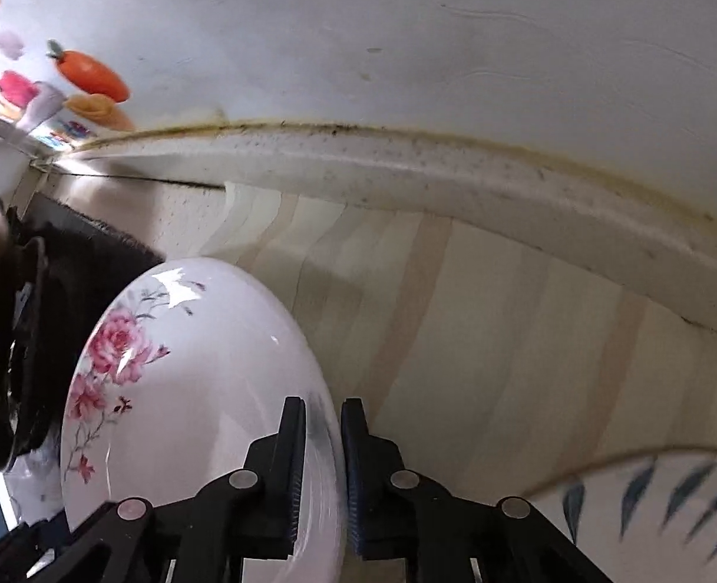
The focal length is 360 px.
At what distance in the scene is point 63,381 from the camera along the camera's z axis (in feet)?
0.701

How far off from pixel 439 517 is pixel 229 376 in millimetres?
122

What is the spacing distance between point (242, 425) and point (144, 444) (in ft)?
0.250

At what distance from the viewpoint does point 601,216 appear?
83 millimetres

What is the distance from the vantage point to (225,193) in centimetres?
20.1

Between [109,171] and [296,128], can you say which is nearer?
[296,128]

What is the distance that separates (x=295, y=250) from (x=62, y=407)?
0.790ft

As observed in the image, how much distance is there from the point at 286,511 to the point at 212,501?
0.054 ft

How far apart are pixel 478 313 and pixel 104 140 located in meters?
0.320

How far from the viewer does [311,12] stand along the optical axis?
2.68 inches

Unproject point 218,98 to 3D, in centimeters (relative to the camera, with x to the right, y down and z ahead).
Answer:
(-5.5, -8.1, 12.7)

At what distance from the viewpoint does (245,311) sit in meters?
0.147

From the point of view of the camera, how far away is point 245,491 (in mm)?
67

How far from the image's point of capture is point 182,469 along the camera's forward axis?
15.4 cm

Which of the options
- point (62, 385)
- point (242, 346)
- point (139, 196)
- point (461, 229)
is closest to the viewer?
point (461, 229)

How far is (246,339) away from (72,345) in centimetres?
20.2

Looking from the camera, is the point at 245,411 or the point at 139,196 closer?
the point at 245,411

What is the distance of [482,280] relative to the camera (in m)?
0.126

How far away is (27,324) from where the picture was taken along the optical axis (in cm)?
18.6

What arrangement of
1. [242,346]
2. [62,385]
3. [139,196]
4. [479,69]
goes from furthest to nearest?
[139,196] > [62,385] > [242,346] > [479,69]

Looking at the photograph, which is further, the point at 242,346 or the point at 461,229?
the point at 242,346

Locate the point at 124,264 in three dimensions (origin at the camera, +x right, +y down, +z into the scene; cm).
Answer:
(-17.6, -2.3, 23.3)

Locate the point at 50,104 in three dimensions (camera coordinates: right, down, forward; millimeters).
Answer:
(-233, -155, 178)
